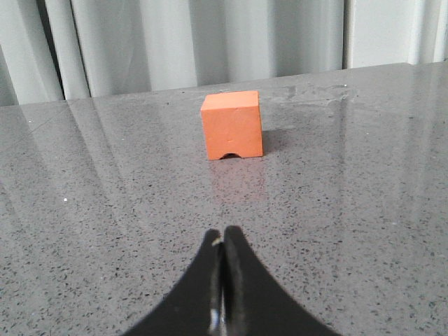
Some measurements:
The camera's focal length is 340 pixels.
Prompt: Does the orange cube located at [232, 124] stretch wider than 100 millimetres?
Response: no

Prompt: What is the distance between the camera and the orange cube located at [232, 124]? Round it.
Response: 14 inches

